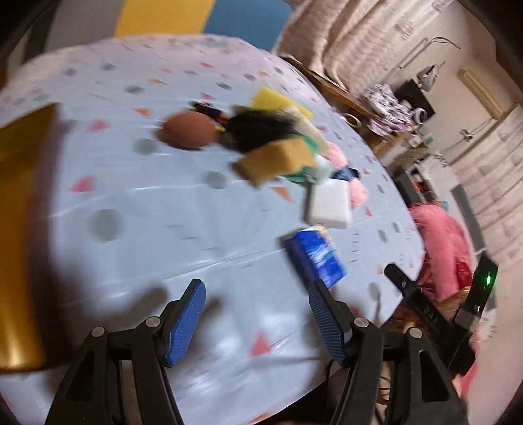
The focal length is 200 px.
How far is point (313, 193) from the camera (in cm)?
30.3
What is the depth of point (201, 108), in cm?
25.9
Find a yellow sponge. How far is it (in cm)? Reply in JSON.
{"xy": [273, 100], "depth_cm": 29.6}
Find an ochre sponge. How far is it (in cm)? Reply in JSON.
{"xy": [278, 160], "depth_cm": 23.3}
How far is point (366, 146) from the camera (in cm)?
62.1
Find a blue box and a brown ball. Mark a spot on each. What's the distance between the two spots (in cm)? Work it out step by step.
Blue box: at (315, 258), depth ≈ 21.9 cm
Brown ball: at (188, 131), depth ≈ 21.7 cm
Difference in the image plane ≈ 21.6 cm
Depth difference = 21.9 - 21.7 = 0.2 cm
Straight-line distance = √(difference in the image plane² + depth difference²) = √(21.6² + 0.2²) = 21.6 cm
